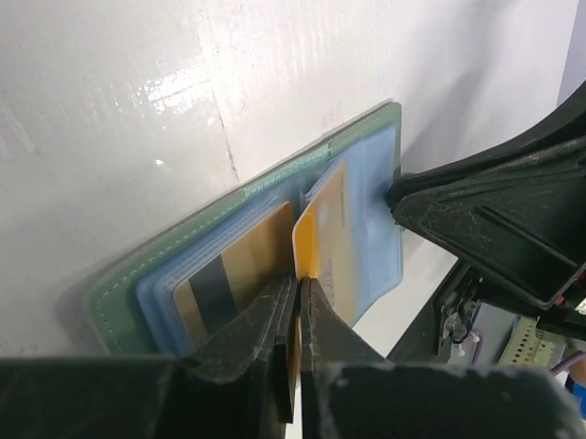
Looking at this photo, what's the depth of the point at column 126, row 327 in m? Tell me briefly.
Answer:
Close to 0.112 m.
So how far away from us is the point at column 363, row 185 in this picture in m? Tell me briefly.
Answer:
Roughly 0.182 m.
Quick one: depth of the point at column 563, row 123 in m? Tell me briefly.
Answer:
Maybe 0.186 m.
